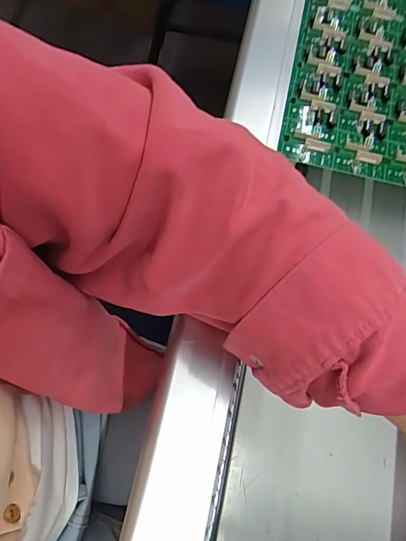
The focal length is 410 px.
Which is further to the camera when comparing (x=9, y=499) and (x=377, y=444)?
(x=377, y=444)

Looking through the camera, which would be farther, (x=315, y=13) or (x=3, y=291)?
(x=315, y=13)

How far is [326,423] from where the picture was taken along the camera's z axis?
0.365m

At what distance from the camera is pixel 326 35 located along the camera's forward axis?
16.77 inches

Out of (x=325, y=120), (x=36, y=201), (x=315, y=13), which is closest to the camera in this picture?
(x=36, y=201)

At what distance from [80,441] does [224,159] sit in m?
0.302

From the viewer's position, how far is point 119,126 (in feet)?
0.572

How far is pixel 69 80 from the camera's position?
166mm

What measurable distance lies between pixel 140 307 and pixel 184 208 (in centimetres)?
7.5

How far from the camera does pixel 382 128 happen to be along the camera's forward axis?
0.385 m

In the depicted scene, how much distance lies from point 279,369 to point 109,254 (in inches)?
4.09

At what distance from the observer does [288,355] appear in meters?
0.198

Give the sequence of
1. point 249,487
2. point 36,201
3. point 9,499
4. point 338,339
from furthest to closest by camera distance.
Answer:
point 249,487, point 9,499, point 338,339, point 36,201

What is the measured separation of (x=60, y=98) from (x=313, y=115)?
273 millimetres

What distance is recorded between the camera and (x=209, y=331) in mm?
274

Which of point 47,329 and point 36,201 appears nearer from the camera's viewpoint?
point 36,201

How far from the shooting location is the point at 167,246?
0.653ft

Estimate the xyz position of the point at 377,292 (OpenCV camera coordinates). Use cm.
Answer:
(7.8, 1.2, 19.1)

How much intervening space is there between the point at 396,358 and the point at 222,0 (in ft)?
3.468

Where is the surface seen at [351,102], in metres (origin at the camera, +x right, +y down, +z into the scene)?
(0.127, -0.139, 0.392)

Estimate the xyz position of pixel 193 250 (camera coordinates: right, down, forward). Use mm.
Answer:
(-5, -7, 200)

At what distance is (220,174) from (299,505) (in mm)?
302

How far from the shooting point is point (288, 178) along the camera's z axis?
0.201 metres
